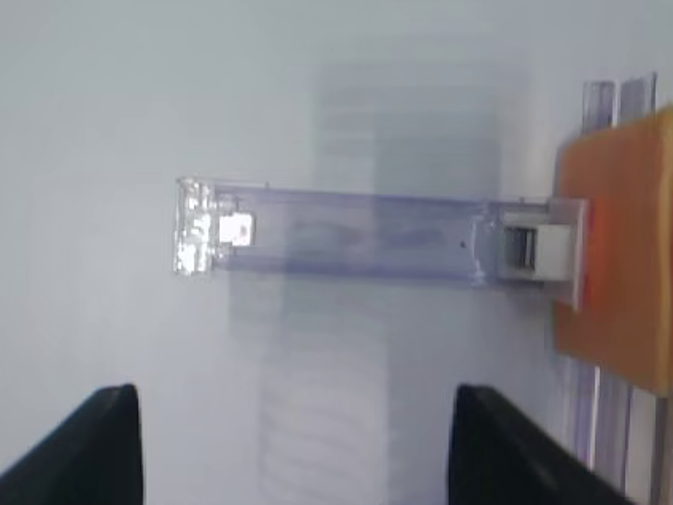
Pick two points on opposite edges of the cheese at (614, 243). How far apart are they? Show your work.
Real size ≈ 8.2 cm
Opposite edges: (610, 370), (618, 125)
Apparent size = √((618 - 610)² + (370 - 125)²) = 245 px
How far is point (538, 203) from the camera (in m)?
0.322
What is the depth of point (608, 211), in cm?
26.2
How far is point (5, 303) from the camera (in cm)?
32.1
